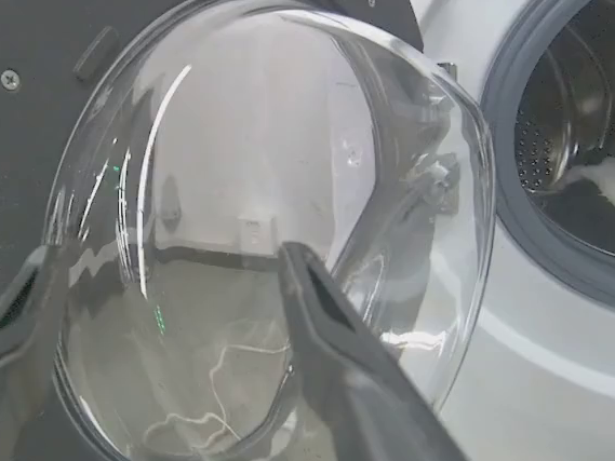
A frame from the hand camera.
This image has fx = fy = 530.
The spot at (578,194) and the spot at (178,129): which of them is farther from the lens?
the spot at (578,194)
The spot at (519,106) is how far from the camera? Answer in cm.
51.6 centimeters
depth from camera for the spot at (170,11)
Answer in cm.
24.8 centimeters
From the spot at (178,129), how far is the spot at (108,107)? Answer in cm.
3.4 centimeters
